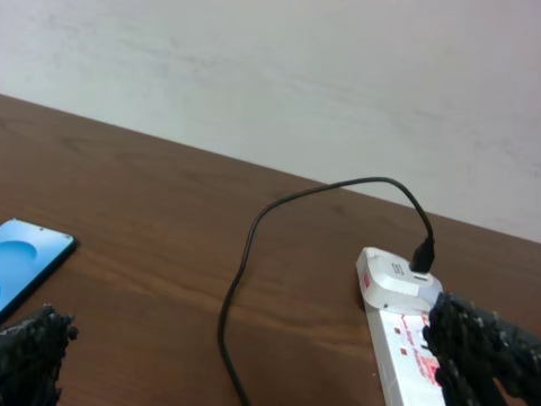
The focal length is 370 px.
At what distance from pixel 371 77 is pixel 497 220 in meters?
0.326

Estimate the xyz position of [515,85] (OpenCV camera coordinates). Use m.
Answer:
(0.345, -0.167, 0.547)

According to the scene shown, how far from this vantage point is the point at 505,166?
601 mm

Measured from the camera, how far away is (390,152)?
0.602m

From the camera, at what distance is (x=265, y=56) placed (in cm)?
54.6

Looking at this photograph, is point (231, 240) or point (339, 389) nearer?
point (339, 389)

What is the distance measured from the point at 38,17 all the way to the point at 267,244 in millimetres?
507

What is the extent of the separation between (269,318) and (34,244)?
0.755 feet

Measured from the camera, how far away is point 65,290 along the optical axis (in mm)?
300

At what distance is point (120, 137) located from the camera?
0.595m

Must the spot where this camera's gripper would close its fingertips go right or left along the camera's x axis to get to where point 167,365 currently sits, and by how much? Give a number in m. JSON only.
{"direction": "left", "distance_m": 0.068}

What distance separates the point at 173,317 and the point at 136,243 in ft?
0.352

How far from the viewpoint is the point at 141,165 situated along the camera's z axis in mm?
528

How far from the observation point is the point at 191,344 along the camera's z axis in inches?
11.38

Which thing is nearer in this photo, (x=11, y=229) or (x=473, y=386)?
(x=473, y=386)

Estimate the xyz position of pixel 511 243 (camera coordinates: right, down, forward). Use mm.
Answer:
(376, 63, 608)

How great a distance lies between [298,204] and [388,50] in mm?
254

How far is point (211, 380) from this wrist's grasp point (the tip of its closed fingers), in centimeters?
20.1

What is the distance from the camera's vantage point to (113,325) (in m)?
0.283

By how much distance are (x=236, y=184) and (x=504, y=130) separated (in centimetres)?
41.0

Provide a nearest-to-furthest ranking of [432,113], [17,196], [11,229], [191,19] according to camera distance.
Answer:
[11,229] → [17,196] → [191,19] → [432,113]

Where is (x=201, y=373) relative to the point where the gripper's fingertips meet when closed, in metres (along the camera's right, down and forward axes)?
(-0.043, 0.093, 0.175)

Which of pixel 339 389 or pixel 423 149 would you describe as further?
pixel 423 149

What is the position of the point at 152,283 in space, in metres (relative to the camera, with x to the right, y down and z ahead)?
(-0.110, 0.075, 0.333)

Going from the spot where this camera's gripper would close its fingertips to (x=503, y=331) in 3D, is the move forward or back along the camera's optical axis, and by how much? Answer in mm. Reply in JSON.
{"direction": "back", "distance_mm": 19}

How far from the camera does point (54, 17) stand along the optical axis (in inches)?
21.17

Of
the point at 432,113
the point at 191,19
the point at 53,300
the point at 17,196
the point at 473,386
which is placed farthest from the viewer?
the point at 432,113
